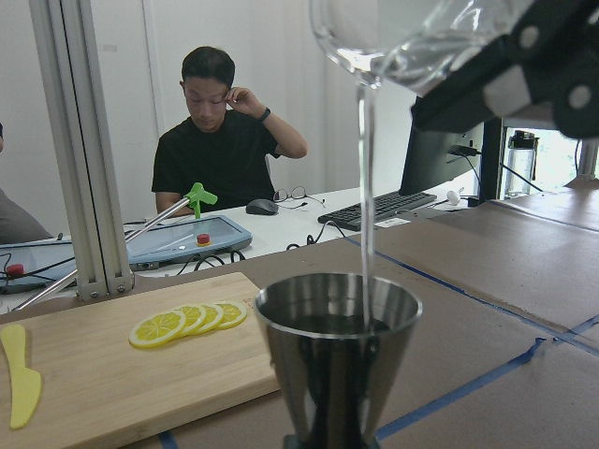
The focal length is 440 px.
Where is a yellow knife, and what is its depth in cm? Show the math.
Location: (19, 379)
Edges: (11, 377), (40, 374)
Span in the image = √((40 − 11)² + (377 − 374)²) = 29 px
Physical span ≈ 2.5 cm
Distance from the camera = focal length × physical span ÷ span in the image = 440 × 2.5 ÷ 29 = 37.9 cm
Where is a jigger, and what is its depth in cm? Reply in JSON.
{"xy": [337, 351], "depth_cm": 10.6}
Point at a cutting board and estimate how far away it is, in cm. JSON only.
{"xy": [113, 366], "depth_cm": 40.2}
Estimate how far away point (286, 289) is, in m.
0.14
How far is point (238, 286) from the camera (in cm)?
56.5
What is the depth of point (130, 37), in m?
2.23
